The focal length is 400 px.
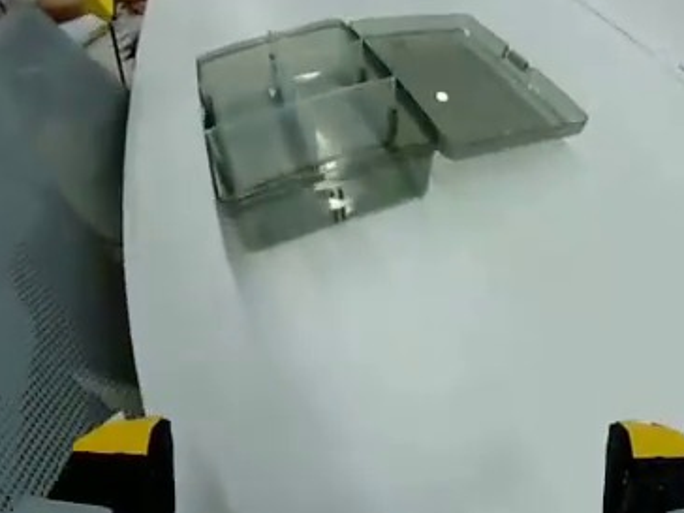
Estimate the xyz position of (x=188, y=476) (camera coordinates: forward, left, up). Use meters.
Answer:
(0.163, 0.078, -0.106)

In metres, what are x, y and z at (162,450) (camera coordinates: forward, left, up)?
(0.086, 0.047, -0.049)

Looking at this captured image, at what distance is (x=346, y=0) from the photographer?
0.393 meters

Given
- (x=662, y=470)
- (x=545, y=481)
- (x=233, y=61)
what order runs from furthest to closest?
1. (x=233, y=61)
2. (x=545, y=481)
3. (x=662, y=470)

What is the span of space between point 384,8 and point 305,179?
0.315 meters

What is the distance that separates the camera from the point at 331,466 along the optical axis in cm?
16.2

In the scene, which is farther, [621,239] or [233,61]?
[233,61]

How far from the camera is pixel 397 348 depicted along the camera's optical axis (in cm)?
18.8

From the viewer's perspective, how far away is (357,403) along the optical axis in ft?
0.579

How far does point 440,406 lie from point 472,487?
42mm

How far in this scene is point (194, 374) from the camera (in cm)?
18.9

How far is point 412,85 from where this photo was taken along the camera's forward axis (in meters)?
0.249

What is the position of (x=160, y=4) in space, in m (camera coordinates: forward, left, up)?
(0.469, 0.287, 0.373)

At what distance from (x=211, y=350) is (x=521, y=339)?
0.159m

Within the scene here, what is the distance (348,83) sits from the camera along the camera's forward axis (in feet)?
0.962

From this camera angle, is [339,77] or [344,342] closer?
[344,342]

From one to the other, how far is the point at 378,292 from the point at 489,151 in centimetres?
9.9

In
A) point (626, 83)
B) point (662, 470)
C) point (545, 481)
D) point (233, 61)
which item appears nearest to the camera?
point (662, 470)

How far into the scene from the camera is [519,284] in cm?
19.9

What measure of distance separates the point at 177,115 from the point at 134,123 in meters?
0.046

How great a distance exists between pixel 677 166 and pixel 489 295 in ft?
0.722

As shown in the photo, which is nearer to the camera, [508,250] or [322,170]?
[322,170]

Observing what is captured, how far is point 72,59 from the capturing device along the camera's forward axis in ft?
0.886
